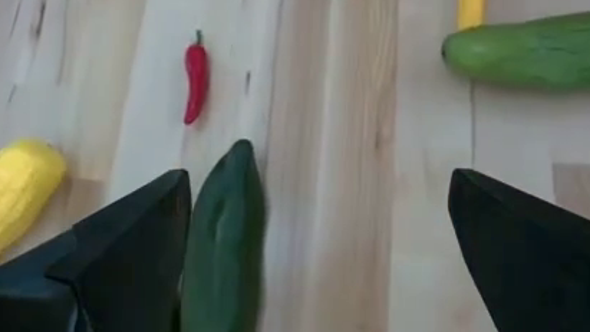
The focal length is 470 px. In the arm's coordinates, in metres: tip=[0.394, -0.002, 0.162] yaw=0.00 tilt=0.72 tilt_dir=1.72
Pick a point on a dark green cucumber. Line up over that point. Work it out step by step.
Dark green cucumber: at (220, 250)
Where the gripper would land: (334, 249)
Error right in the image ≈ -0.059 m
Error up in the image ≈ -0.002 m
Image right, in the arm's axes = (cos(yaw), sin(yaw)) = (cos(0.00), sin(0.00)) = (1.000, 0.000)
Image up, in the arm's axes = (-sin(yaw), cos(yaw)) = (0.000, 1.000)
Move = error right * image right + error up * image up = -0.059 * (1.000, 0.000) + (-0.002) * (0.000, 1.000) = (-0.059, -0.002) m
Goal = tip + move = (0.394, -0.002) + (-0.059, -0.002) = (0.335, -0.004) m
Distance to move = sqrt((-0.059)^2 + (-0.002)^2) = 0.059 m
Already lined up (within 0.02 m)? 0.059 >= 0.02, so no
